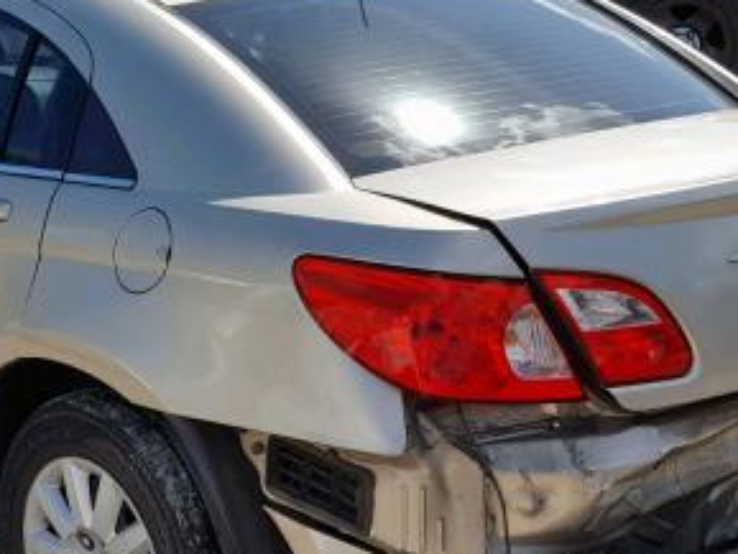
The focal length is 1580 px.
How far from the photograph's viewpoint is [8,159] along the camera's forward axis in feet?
11.4

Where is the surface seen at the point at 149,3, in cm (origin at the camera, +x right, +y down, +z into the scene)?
(-47, -59, 341)

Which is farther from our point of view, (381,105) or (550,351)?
(381,105)

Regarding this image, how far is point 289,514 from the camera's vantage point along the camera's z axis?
9.52 feet

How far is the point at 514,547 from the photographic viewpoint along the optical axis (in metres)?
2.69

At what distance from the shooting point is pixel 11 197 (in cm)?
339

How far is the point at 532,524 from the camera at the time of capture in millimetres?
2687

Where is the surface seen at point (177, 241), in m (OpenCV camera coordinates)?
(-0.37, -0.07, 3.04)

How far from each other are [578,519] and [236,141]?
990 millimetres

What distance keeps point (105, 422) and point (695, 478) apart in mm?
1150

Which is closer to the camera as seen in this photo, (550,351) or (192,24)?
(550,351)

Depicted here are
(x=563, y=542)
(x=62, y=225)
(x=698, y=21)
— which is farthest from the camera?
(x=698, y=21)

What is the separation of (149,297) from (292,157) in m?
0.39

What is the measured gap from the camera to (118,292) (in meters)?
3.12

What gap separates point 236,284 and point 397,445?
0.45 meters

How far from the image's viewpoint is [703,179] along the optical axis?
9.67 ft

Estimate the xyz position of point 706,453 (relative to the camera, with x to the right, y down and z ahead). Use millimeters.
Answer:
(600, 316, 2861)

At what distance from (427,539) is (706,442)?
0.54 meters

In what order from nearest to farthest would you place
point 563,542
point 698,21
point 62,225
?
point 563,542, point 62,225, point 698,21

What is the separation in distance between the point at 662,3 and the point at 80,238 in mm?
3914

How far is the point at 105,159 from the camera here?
3258 millimetres

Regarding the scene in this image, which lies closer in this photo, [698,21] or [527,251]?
[527,251]

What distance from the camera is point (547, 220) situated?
2754mm
